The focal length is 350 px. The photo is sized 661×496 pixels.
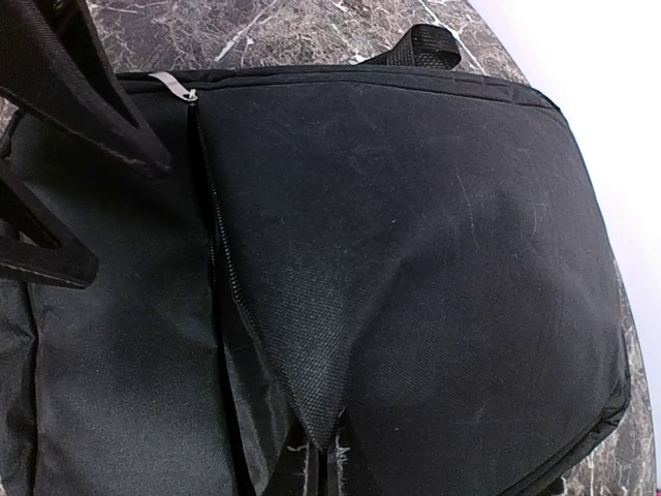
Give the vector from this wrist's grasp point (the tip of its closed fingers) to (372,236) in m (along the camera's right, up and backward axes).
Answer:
(0.018, 0.056, -0.036)

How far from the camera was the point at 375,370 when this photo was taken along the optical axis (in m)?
0.121

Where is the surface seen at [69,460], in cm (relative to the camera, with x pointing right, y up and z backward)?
(-11.0, -9.3, -10.8)

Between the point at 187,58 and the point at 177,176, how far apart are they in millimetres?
183

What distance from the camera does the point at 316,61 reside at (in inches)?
11.83

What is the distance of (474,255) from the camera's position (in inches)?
5.91

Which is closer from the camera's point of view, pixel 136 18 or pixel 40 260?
pixel 40 260

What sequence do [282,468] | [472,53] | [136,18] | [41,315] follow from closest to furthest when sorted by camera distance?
[282,468] → [41,315] → [136,18] → [472,53]

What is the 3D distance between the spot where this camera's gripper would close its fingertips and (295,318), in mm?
34

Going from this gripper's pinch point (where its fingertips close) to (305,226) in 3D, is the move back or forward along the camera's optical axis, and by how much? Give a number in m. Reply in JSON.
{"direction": "forward", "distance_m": 0.024}

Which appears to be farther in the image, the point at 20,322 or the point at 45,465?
the point at 20,322

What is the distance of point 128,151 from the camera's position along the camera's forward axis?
3.08 inches

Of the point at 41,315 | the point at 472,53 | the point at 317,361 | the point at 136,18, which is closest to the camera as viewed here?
the point at 317,361

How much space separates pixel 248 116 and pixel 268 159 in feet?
0.088

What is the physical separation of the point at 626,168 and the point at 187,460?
1.674 ft

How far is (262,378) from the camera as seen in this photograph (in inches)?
5.57

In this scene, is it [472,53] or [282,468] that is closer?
[282,468]

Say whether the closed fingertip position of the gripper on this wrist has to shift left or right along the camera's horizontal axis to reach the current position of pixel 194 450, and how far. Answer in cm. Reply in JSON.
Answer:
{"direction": "left", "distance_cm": 5.3}

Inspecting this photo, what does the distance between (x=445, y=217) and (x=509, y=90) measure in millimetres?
159

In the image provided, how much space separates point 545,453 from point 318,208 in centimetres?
17.8

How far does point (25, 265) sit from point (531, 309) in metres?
0.208

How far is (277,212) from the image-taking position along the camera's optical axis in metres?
0.117

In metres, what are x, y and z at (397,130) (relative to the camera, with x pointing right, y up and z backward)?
(0.036, 0.056, -0.159)

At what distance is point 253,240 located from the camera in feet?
0.357

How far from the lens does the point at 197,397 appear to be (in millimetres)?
136

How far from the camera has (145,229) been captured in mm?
158

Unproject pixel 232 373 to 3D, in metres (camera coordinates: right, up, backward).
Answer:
(-0.038, -0.054, -0.143)
